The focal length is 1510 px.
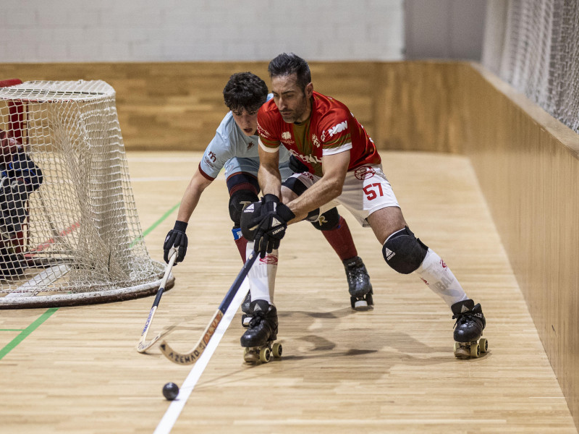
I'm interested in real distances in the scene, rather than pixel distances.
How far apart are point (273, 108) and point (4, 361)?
5.86 feet

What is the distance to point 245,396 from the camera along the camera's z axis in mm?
6511

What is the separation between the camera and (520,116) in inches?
400

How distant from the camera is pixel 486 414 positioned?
611 cm

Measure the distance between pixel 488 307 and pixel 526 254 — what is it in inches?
19.3

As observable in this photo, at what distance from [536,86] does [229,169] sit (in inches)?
154

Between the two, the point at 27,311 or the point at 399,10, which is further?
the point at 399,10

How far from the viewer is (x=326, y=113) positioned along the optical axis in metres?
7.10

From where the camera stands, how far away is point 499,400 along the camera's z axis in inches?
251

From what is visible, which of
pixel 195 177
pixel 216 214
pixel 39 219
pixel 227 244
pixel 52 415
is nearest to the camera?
pixel 52 415

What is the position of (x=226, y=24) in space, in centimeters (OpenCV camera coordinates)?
(-95, -290, 2280)

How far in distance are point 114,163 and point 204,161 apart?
5.90ft

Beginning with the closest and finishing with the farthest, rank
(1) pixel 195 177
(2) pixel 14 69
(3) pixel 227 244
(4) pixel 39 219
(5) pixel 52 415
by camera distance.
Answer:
1. (5) pixel 52 415
2. (1) pixel 195 177
3. (4) pixel 39 219
4. (3) pixel 227 244
5. (2) pixel 14 69

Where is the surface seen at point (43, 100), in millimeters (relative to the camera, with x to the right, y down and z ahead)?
(-1459, -694, 8989)

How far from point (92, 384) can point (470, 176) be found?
37.9 ft

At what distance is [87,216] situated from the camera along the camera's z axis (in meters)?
9.43

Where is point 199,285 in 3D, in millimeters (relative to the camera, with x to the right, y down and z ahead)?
(-590, 447, 9905)

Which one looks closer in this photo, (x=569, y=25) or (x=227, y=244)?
(x=569, y=25)

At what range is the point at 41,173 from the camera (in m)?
10.0

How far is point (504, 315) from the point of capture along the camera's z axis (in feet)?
28.4

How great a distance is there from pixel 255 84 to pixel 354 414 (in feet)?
7.29

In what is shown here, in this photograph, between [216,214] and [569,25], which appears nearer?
[569,25]

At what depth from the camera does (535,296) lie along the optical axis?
8339 millimetres
